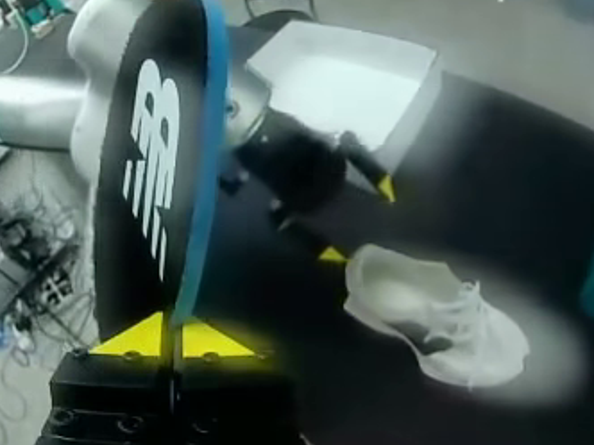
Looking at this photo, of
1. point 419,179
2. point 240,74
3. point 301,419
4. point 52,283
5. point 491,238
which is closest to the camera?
point 240,74

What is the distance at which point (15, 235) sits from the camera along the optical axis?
1.782m

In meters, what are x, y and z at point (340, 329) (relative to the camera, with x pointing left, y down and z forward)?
(-0.069, 0.153, 0.530)

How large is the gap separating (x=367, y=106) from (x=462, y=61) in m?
1.641

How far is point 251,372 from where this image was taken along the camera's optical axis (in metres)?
0.090

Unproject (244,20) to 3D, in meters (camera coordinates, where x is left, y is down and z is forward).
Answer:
(0.333, -1.547, 2.611)

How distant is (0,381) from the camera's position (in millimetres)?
1387

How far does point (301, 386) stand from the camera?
498 millimetres

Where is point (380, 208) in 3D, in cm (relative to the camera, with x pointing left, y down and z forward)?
(-13.9, -2.0, 61.8)

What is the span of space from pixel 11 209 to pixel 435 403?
2.541 metres

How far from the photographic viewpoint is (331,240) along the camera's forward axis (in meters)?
0.610

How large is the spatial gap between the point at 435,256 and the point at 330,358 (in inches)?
8.36

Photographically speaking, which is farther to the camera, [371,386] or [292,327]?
[292,327]

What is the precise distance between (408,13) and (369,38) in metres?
1.900

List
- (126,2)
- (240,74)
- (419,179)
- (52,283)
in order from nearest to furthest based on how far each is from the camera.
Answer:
(126,2) → (240,74) → (419,179) → (52,283)

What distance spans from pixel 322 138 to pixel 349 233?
0.817 ft

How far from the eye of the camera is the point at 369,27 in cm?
221.0

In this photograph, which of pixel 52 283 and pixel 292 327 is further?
pixel 52 283

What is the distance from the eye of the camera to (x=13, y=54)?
1842mm

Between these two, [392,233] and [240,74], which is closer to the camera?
[240,74]

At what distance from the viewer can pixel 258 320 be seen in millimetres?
565

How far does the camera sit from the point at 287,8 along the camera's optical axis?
54.94 inches

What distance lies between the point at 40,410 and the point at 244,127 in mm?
1723
